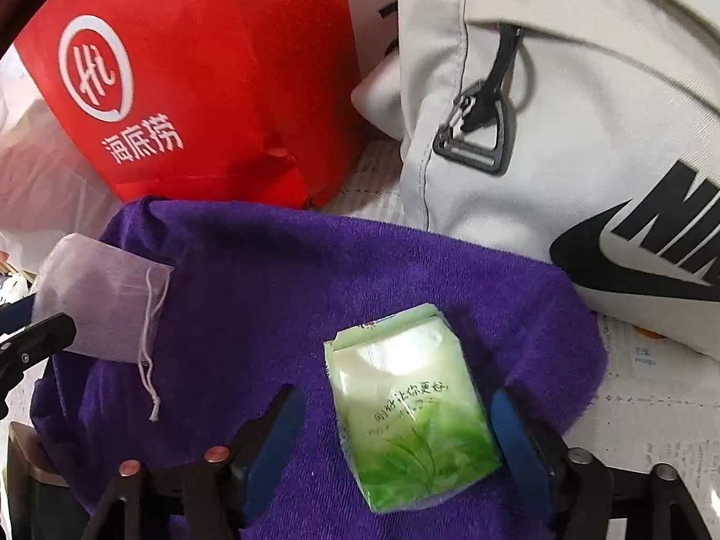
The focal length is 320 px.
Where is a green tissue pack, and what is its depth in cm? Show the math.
Pixel: (413, 416)
Edge pixels: (339, 434), (476, 388)
Apparent size = sqrt((476 - 339)^2 + (434 - 388)^2) = 145 px
True size: about 5.7 cm
Depth = focal length * true size / apparent size = 320 * 5.7 / 145 = 12.6 cm
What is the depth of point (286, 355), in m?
0.16
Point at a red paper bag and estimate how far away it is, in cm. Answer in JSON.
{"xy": [192, 75], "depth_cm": 9.8}
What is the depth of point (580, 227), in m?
0.11
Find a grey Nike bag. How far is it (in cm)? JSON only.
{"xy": [602, 159], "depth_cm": 9.3}
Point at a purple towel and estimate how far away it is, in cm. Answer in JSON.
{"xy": [308, 296], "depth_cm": 17.1}
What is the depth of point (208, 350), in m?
0.16
